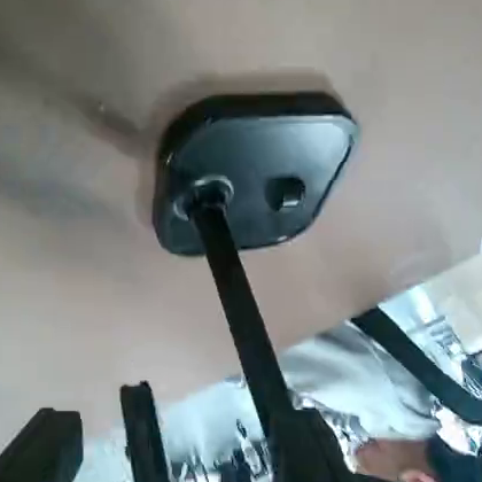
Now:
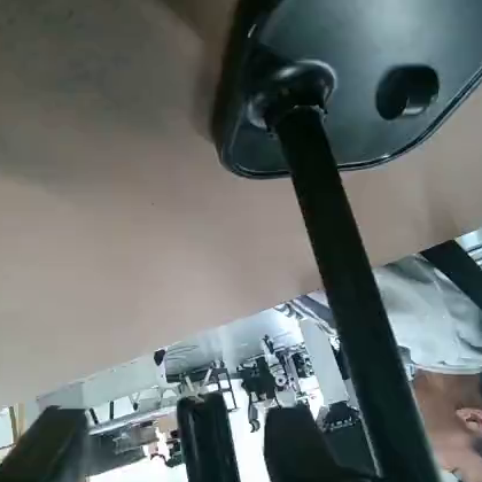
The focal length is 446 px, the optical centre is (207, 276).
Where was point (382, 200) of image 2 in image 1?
[302, 272]
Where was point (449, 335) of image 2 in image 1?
[393, 401]
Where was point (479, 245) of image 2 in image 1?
[432, 321]
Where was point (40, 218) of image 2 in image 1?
[21, 294]
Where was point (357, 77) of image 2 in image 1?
[247, 184]
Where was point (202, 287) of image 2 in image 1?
[160, 357]
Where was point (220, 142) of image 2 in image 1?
[159, 232]
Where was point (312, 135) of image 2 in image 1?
[218, 223]
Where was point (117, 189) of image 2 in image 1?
[83, 269]
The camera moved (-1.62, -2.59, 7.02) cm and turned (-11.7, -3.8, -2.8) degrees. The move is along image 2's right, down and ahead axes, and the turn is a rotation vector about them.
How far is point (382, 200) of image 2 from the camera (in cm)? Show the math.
In image 1: (302, 272)
Lens distortion: small
Without the rotation = (302, 272) rotated by (11.7, 3.8, 2.8) degrees = (338, 184)
Parallax in x = 338 − 382 = -44 px
Pixels from centre = 338 − 207 = 131 px
Depth = (focal length × move right − pixels from centre × move ahead) / parallax = (446 × (-1.62) − 131 × 7.02) / (-44) = (-722.52 − 919.62) / (-44) = -1642.14 / (-44) = 37.3 cm
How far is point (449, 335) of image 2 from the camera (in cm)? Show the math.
In image 1: (393, 401)
Lens distortion: small
Without the rotation = (393, 401) rotated by (11.7, 3.8, 2.8) degrees = (417, 319)
Parallax in x = 417 − 449 = -32 px
Pixels from centre = 417 − 207 = 210 px
Depth = (focal length × move right − pixels from centre × move ahead) / parallax = (446 × (-1.62) − 210 × 7.02) / (-32) = (-722.52 − 1474.2) / (-32) = -2196.72 / (-32) = 68.6 cm
